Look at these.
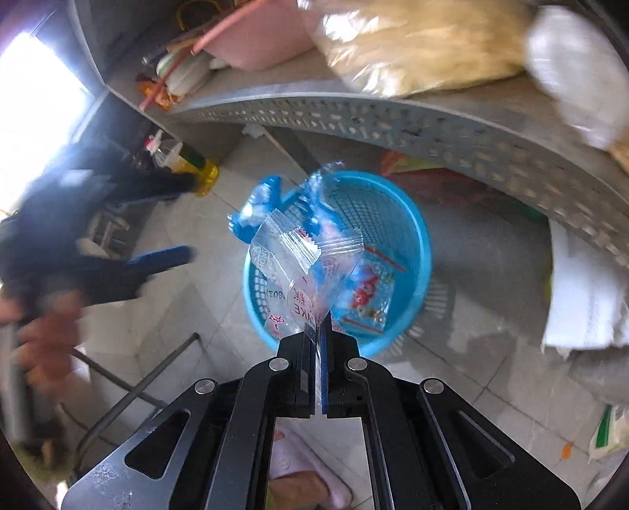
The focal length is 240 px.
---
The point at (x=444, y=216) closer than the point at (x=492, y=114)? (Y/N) N
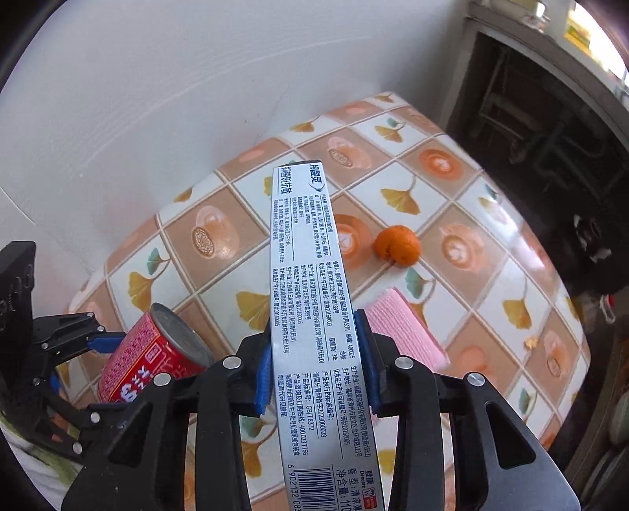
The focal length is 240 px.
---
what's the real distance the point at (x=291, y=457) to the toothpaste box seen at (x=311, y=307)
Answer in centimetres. About 6.0 centimetres
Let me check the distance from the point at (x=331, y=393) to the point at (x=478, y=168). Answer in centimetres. About 36.9 centimetres
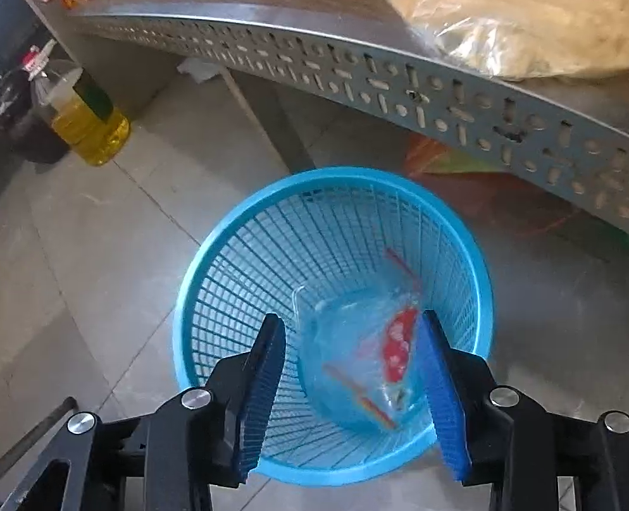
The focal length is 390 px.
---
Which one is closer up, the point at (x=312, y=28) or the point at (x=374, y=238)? The point at (x=312, y=28)
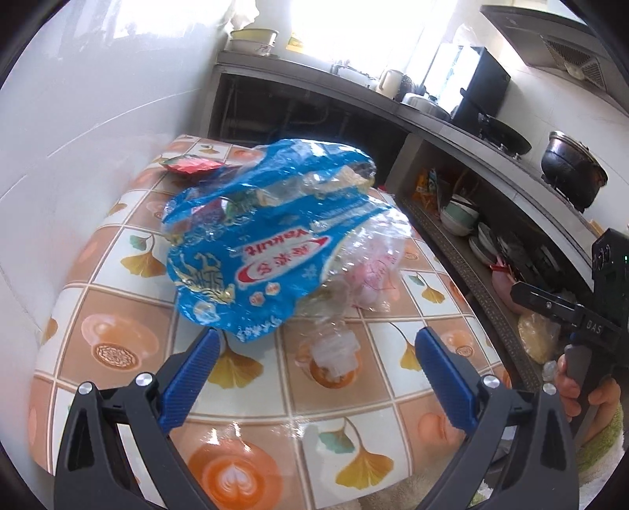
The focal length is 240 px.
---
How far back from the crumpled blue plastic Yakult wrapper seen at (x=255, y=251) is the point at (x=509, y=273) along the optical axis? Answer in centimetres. About 42.9 centimetres
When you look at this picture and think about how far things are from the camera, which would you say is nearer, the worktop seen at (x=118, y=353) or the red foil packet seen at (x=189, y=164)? The worktop
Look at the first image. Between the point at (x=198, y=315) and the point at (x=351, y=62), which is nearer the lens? The point at (x=351, y=62)
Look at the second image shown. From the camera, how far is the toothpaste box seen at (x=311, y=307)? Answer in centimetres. About 9.5 centimetres
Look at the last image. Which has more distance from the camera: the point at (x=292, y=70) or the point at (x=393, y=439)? The point at (x=292, y=70)
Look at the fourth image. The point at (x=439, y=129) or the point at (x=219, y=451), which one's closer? The point at (x=219, y=451)
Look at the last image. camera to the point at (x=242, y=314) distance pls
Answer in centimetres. About 17.3 centimetres
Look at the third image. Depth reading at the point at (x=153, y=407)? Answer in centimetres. About 54.0 centimetres
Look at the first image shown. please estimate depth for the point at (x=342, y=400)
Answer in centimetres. About 6.6 centimetres
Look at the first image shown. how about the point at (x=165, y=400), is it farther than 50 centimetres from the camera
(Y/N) Y
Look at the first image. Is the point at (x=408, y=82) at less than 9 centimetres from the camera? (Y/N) N
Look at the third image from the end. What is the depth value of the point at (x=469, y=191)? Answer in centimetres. About 27.0 centimetres
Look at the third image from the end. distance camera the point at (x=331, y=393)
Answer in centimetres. About 7.7 centimetres
